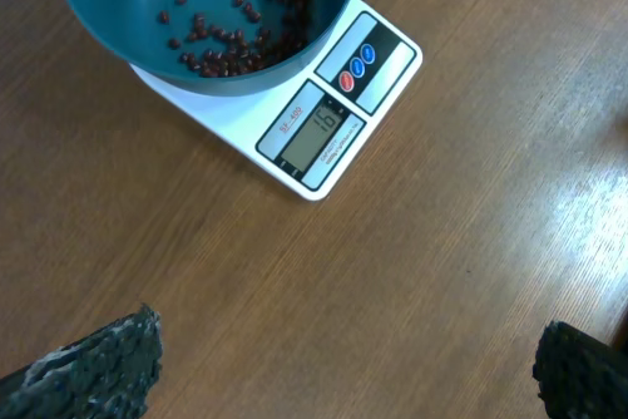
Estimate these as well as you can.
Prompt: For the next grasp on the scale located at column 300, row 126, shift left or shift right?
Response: Left.

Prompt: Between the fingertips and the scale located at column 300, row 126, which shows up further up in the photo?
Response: The scale located at column 300, row 126.

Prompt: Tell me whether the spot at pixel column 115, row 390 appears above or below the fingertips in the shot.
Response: Below.

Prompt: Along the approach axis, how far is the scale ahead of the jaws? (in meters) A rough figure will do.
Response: 0.22 m.

